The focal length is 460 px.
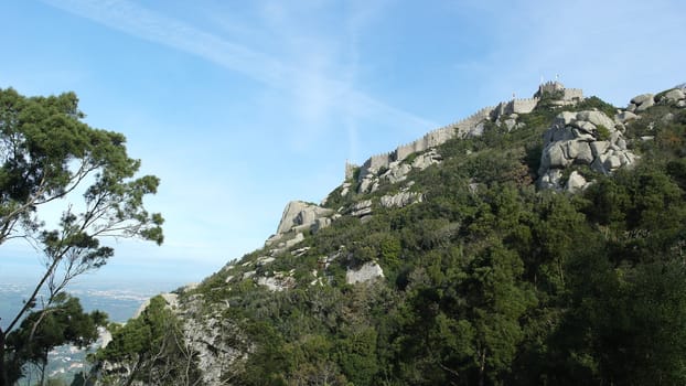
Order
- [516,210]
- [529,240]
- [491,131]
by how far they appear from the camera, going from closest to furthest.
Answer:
[529,240]
[516,210]
[491,131]

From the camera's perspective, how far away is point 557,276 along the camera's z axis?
21.0 metres

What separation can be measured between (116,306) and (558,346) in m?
52.9

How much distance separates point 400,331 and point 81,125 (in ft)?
55.8

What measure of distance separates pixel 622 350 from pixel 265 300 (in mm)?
36058

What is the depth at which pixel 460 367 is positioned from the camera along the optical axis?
58.5 feet

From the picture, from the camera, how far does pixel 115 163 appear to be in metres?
12.1

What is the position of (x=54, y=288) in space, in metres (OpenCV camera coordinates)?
(-6.98, 2.31, 11.17)

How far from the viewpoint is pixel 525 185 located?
41.4 m

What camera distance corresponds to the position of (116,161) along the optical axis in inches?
476

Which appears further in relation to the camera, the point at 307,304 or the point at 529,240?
the point at 307,304

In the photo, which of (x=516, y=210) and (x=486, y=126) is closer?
(x=516, y=210)

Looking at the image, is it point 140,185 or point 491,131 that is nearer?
point 140,185

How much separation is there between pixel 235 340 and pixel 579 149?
102ft

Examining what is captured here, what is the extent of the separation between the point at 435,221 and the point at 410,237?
286cm

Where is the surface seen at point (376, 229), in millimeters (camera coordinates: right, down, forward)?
(3697, 4060, 50750)

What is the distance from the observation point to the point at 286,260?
2111 inches

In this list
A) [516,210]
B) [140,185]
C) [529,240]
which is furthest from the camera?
[516,210]

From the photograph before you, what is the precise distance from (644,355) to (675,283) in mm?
1829

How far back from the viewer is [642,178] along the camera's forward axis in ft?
85.7

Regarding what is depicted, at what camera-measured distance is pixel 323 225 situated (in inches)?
2514

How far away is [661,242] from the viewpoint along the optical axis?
1861cm

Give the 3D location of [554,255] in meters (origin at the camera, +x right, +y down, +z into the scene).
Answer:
(10.10, 2.98, 22.08)
